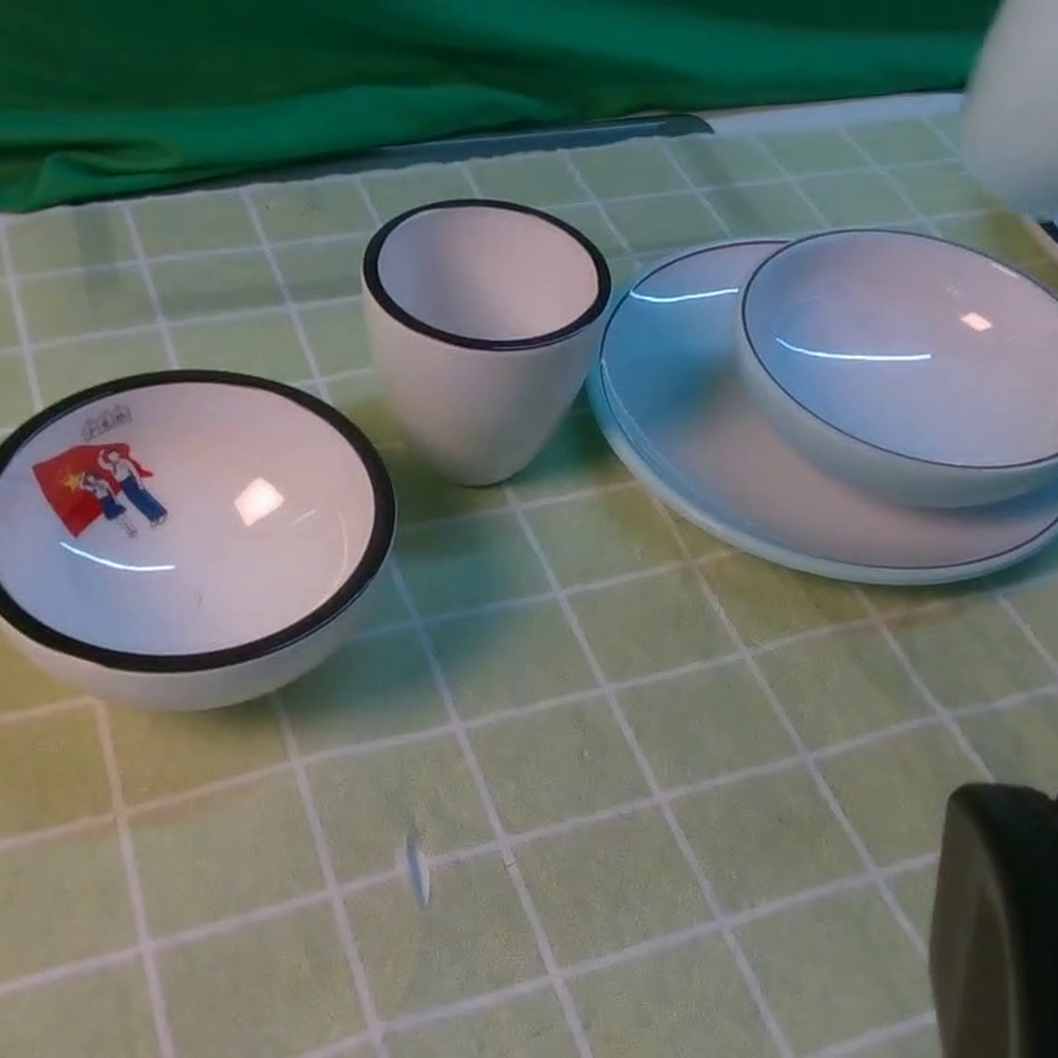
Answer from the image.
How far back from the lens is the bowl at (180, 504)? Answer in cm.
40.8 centimetres from the camera.

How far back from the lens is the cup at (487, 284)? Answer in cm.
43.9 centimetres from the camera.

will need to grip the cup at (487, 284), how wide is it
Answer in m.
I'd say 0.069 metres.

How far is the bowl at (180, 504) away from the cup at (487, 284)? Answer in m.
Straight line: 0.123 metres.

